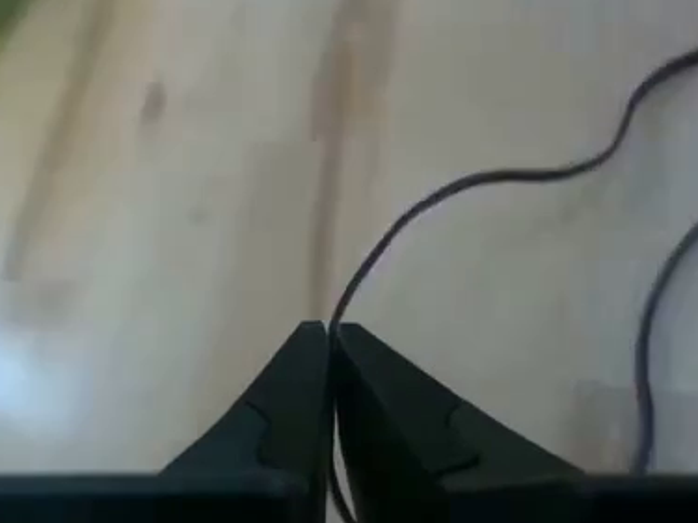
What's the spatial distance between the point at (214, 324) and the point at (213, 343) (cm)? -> It comes to 0.5 cm.
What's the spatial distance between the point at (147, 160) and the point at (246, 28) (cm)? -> It comes to 5.7 cm.
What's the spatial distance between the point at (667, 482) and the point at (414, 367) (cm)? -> It comes to 5.1 cm.
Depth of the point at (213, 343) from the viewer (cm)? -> 16.2 cm or so.
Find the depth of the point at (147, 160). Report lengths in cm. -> Looks like 19.4 cm.
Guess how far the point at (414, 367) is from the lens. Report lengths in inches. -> I'd say 3.5 in.
